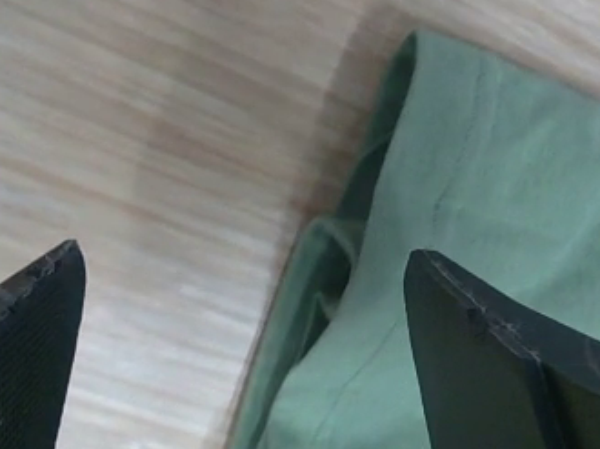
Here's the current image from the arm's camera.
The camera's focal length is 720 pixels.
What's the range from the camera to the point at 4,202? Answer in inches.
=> ~6.6in
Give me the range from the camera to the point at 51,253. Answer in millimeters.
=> ~138mm
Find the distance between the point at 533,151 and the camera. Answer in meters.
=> ~0.189m
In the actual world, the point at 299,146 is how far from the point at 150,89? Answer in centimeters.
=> ~3.9cm
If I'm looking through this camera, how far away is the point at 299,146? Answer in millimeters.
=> ~177mm
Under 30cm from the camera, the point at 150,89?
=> Yes
